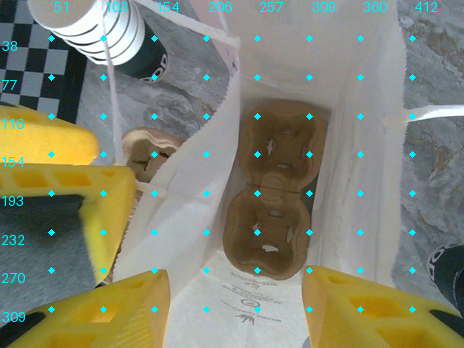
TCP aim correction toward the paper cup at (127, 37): 4.9 inches to the left, 3.0 inches up
